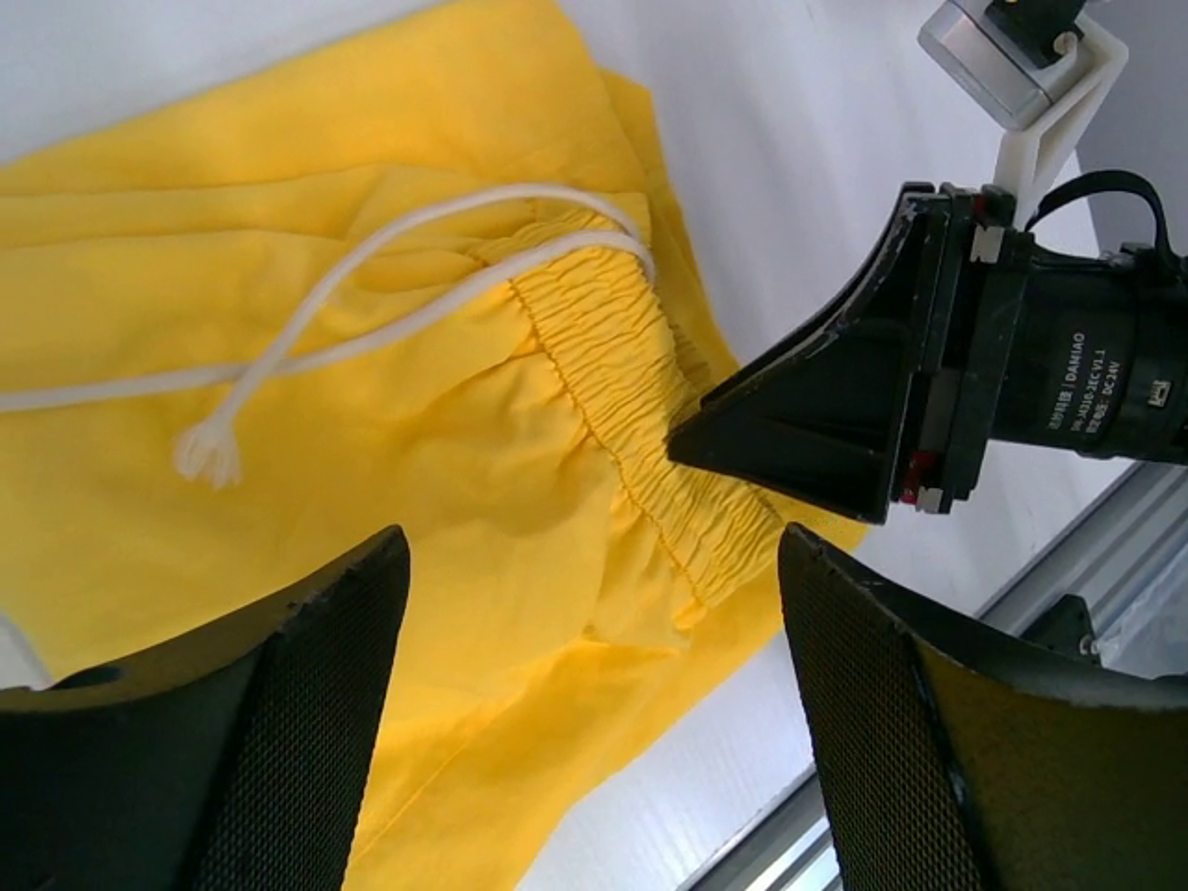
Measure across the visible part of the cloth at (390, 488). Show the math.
Actual size ≈ 30.5 cm
Endpoints: (200, 98), (554, 825)
Size in pixels = sqrt((554 - 200)^2 + (825 - 98)^2) = 809 px
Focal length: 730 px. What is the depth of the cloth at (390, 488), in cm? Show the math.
Depth = focal length * actual size / size in pixels = 730 * 30.5 / 809 = 27.5 cm
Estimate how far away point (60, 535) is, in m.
0.222
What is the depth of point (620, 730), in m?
0.310
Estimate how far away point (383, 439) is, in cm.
26.7
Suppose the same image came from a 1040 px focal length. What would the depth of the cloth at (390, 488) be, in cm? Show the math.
Depth = focal length * actual size / size in pixels = 1040 * 30.5 / 809 = 39.2 cm
